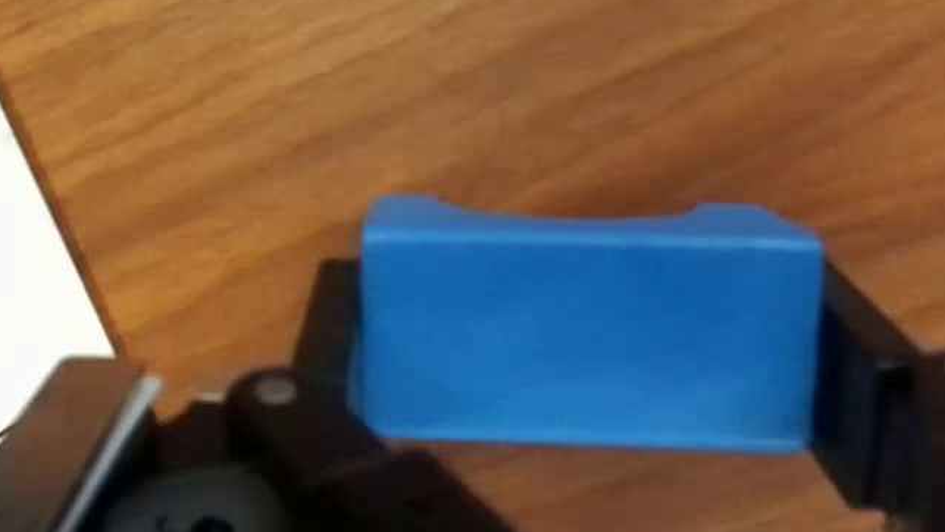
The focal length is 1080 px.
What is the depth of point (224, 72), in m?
0.185
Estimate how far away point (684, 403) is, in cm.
14.8
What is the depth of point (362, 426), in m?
0.112
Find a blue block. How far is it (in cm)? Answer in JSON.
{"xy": [591, 329], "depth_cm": 14.6}
